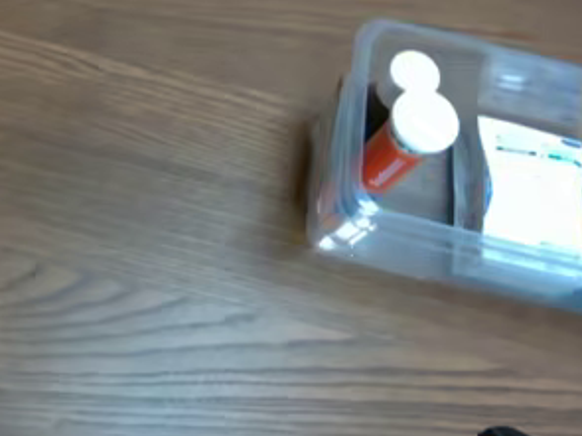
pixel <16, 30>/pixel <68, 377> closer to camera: pixel <68, 377>
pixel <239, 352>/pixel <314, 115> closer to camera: pixel <239, 352>
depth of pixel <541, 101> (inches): 18.4
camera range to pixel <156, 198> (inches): 16.7
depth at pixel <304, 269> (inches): 17.4
